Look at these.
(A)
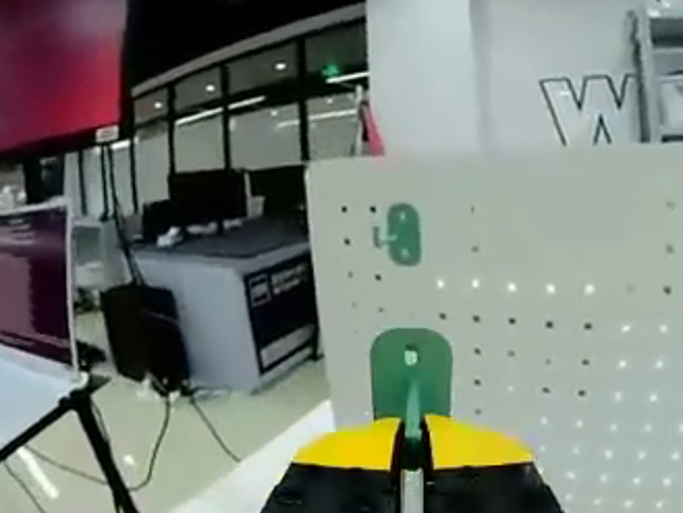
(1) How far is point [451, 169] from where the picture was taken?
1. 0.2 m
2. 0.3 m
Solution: 2
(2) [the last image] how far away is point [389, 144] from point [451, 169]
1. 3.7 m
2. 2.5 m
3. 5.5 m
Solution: 2
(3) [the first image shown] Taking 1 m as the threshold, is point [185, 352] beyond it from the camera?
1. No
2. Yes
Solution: 2
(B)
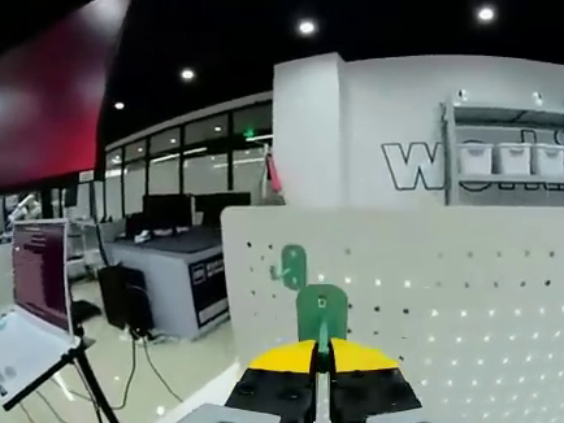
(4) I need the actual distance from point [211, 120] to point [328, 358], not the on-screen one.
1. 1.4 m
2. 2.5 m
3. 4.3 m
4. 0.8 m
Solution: 3
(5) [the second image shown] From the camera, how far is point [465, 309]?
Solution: 0.2 m
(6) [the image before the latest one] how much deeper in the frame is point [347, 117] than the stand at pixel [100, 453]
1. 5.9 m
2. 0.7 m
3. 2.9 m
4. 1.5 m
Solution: 3
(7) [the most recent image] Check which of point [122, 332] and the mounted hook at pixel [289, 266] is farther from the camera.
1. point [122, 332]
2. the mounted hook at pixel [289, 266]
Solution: 1
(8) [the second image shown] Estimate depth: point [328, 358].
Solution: 0.1 m
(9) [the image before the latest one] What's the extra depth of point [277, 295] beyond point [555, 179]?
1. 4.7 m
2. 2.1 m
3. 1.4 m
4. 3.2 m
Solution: 2
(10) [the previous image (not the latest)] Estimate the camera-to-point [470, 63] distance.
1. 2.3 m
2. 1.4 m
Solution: 1
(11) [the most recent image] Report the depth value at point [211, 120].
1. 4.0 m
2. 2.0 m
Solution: 1
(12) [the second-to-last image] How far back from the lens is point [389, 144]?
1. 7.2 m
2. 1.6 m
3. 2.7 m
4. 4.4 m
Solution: 3
